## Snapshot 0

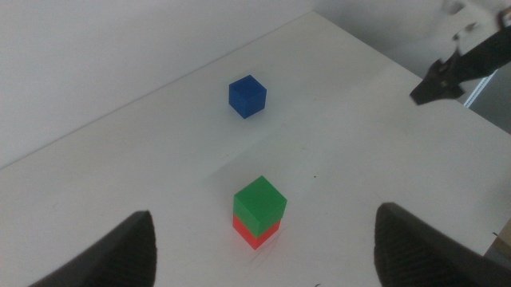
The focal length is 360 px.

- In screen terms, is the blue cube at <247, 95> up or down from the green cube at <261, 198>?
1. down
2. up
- 2
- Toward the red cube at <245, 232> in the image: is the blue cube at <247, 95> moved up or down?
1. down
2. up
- 1
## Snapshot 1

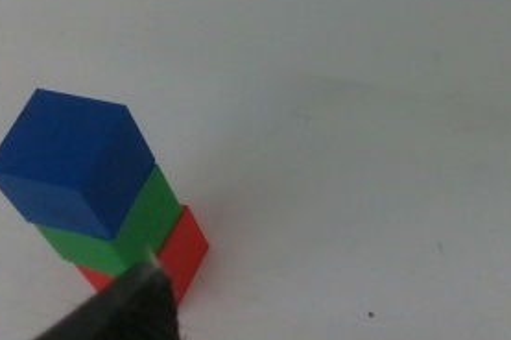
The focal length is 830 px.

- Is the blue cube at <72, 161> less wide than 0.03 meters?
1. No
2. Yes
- 1
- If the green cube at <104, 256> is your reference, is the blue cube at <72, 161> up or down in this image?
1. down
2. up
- 2
